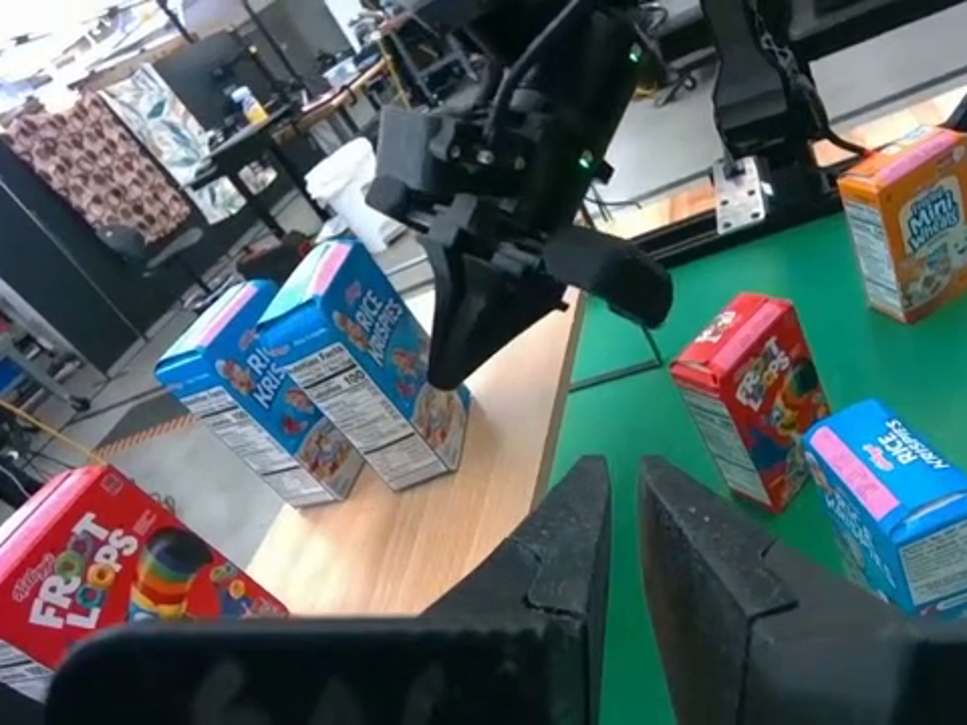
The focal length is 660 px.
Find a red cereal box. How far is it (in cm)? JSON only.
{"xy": [744, 373], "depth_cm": 37.1}
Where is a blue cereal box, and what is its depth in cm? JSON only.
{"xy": [220, 373], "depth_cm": 34.0}
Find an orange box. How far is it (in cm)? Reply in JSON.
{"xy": [909, 188], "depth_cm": 43.6}
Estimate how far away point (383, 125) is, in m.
0.301
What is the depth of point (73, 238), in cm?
441.8
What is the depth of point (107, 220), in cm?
450.6
